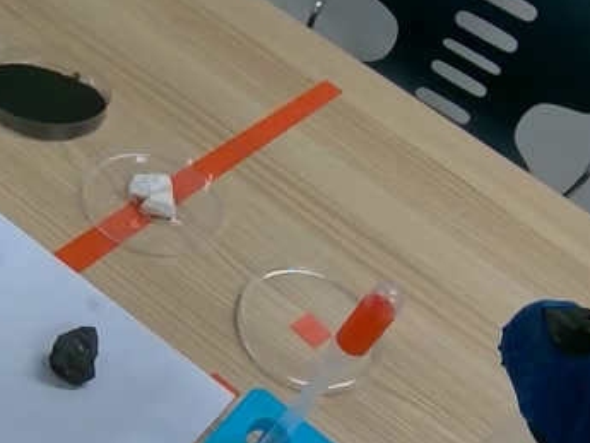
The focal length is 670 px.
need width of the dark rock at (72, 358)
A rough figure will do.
About 2 cm
